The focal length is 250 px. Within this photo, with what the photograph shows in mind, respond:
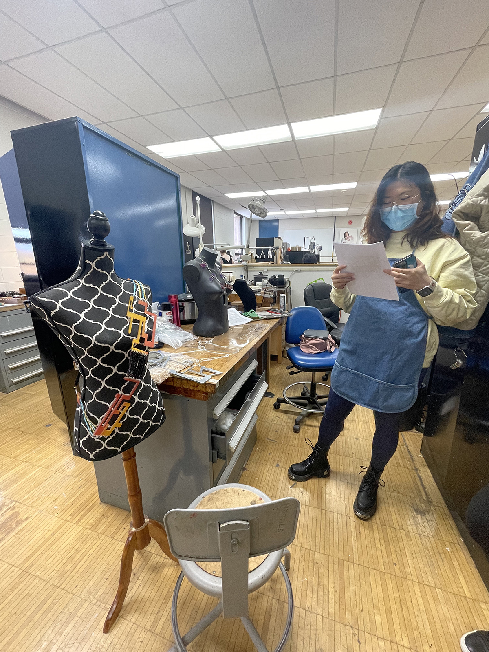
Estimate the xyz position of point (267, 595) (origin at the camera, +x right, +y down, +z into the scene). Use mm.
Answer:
(84, 990, 923)

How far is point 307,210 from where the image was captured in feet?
25.7

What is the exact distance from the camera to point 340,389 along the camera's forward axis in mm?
1213

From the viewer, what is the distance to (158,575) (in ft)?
3.26

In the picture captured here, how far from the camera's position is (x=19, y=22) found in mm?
1730

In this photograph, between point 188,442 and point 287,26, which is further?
point 287,26

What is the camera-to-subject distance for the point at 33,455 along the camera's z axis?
1.64 m

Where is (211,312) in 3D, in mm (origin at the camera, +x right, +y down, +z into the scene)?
(-161, -65, 1238)

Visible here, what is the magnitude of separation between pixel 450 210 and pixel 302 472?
4.88 ft

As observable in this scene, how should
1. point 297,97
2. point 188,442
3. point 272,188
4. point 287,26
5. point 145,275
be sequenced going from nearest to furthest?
point 188,442 < point 145,275 < point 287,26 < point 297,97 < point 272,188

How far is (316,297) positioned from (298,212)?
6.39 m

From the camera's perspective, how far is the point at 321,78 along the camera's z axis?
227cm

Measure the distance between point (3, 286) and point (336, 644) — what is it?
3995mm

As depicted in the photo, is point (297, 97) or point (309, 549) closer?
point (309, 549)

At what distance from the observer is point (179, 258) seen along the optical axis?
180cm

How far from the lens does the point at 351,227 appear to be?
29.2 ft

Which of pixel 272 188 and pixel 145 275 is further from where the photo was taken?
pixel 272 188

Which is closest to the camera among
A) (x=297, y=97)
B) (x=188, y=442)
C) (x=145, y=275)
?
(x=188, y=442)

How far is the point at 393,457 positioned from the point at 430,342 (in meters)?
0.96

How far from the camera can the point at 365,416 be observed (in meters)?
2.02

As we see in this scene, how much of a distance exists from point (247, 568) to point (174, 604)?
52 cm

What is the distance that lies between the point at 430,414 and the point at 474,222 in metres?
1.13

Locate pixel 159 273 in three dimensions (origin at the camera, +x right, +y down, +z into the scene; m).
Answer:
(-0.54, -0.33, 1.60)
